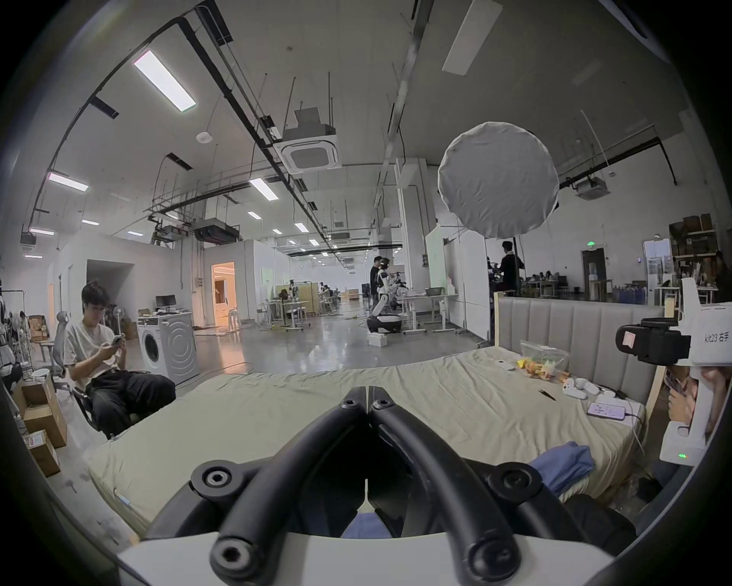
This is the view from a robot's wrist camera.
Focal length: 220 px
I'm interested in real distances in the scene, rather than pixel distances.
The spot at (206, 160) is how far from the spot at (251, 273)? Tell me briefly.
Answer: roughly 3.95 metres
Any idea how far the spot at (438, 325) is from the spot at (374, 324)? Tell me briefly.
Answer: Just about 1.49 metres.
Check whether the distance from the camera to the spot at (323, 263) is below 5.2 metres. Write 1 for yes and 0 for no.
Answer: 0
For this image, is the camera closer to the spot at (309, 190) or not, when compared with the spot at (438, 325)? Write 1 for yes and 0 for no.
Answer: 0
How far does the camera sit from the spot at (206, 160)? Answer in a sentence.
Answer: The depth is 4.40 metres.
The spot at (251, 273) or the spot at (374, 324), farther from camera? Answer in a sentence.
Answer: The spot at (251, 273) is further.
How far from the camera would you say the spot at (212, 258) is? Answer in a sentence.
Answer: That's 6.37 metres.
